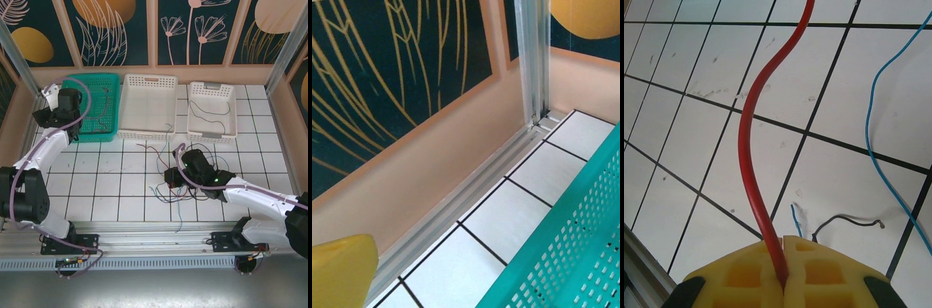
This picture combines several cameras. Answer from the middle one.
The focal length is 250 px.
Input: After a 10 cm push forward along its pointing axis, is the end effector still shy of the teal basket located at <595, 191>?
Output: yes
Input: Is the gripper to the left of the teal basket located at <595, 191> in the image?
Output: yes
